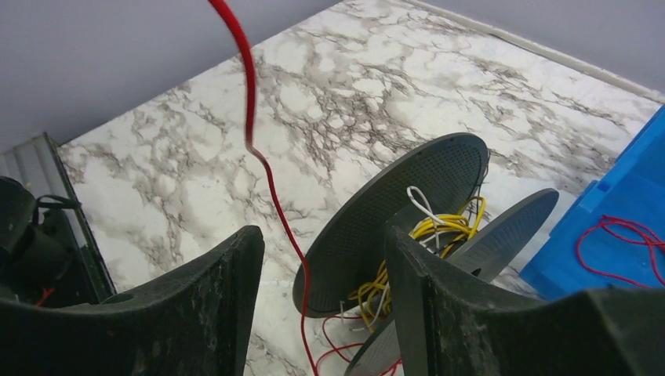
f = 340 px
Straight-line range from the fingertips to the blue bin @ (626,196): 0.417 m.
